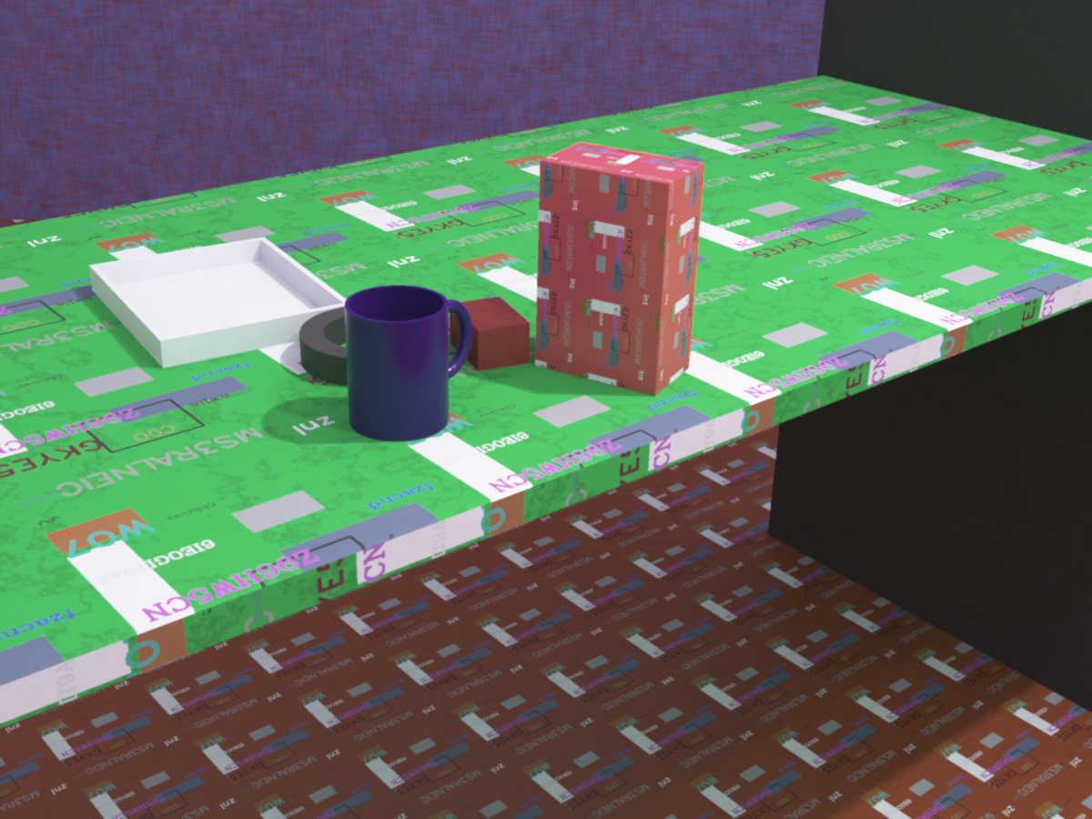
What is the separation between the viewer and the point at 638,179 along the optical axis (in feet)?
3.360

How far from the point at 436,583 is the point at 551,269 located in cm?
129.1

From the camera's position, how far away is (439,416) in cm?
101.7

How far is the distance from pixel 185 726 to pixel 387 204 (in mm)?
869

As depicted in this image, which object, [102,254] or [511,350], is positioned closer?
[511,350]

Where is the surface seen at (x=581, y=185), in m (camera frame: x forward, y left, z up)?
(1.050, -0.026, 0.166)

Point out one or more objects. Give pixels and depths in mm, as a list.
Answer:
- tray (212, 299): 1235 mm
- box (617, 265): 1059 mm

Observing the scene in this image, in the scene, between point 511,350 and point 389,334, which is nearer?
point 389,334

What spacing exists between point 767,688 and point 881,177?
2.652ft

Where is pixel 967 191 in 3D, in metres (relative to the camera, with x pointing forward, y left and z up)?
(1.598, -0.475, 0.246)

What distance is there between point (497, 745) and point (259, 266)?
0.889 metres

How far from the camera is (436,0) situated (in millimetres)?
3678

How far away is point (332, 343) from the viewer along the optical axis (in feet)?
3.617

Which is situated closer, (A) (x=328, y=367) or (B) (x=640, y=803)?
(A) (x=328, y=367)

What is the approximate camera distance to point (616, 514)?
252.5 centimetres

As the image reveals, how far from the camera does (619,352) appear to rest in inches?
42.81

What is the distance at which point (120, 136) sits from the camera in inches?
150.03

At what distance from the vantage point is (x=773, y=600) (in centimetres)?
228.9
